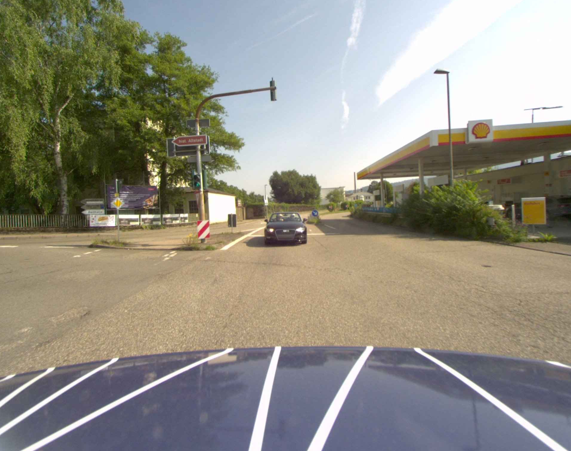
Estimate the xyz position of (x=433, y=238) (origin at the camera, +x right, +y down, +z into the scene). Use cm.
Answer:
(732, 61, 1380)

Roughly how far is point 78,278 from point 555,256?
44.4ft

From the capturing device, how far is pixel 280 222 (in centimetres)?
1375

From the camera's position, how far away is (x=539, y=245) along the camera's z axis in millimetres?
9866

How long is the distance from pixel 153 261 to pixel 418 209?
13974 mm

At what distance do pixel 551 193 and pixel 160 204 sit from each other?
94.7 ft

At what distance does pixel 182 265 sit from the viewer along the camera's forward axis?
27.7ft

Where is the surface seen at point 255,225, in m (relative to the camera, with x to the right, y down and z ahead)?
(-2.99, -0.04, 26.31)

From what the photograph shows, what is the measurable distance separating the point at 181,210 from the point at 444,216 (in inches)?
913

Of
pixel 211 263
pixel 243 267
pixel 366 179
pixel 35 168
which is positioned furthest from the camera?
pixel 366 179

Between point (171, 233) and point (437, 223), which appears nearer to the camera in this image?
point (437, 223)

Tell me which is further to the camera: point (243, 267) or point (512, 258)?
point (512, 258)

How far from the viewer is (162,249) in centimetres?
1117

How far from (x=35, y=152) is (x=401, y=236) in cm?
2150

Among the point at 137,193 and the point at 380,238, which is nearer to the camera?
the point at 380,238

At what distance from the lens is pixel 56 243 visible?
42.6ft

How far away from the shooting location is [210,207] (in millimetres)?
27185

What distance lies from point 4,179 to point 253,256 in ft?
55.7

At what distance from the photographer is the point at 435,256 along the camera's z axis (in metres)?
9.05

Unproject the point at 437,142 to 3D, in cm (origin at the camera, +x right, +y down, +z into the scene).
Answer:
(812, -447, 1458)

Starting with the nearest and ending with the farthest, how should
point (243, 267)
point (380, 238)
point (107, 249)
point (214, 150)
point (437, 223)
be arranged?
point (243, 267), point (107, 249), point (437, 223), point (380, 238), point (214, 150)

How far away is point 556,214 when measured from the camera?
1629 centimetres

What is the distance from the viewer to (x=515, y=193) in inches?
923
